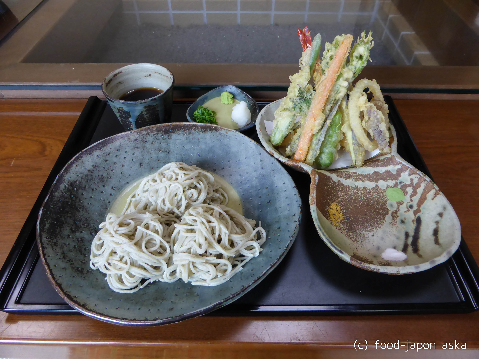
> Find the distance between the carrot tempura stick at x=322, y=99 and the camera. I need it in cm. No need to be exact.
~34 centimeters.
> depth of the onion tempura ring at x=356, y=110
I need it in cm. No need to be exact.
~35 centimeters.
> Tell me if the carrot tempura stick at x=322, y=99 would slide into a 3.2 centimeters opening without touching the sides.
Yes.
